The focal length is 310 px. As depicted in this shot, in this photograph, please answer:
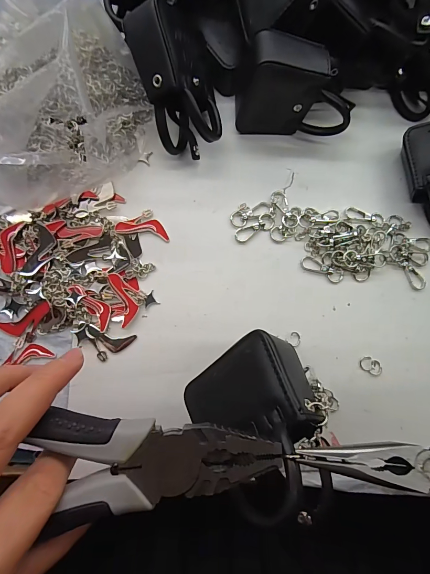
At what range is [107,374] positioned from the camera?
25.8 cm

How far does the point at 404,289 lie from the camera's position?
28.7 centimetres

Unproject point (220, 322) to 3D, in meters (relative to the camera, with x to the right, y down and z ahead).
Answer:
(0.005, 0.031, 0.270)

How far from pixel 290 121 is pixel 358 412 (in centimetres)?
26.6

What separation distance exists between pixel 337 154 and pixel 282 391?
0.815ft

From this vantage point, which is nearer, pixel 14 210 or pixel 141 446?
pixel 141 446

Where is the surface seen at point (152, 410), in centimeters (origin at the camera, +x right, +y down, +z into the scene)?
(-5.4, 10.6, 26.7)

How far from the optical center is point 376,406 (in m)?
0.264

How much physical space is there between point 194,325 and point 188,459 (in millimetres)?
135

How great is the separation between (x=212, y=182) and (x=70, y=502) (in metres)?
0.257

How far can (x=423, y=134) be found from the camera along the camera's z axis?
278mm

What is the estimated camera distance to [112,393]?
0.262 metres

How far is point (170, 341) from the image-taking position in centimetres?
26.7

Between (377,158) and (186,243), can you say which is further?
(377,158)

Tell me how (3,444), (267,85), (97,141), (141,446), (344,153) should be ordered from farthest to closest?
(344,153), (97,141), (267,85), (141,446), (3,444)

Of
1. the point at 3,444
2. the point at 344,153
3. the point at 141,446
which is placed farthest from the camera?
the point at 344,153

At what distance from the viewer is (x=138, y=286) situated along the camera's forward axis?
26.9 centimetres

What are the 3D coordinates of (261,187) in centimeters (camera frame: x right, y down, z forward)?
(4.5, -9.5, 29.6)

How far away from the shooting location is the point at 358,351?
0.900ft

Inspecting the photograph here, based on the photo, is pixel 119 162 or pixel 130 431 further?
pixel 119 162

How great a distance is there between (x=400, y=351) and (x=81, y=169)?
328mm

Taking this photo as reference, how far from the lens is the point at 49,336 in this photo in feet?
0.843

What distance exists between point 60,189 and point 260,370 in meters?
0.235
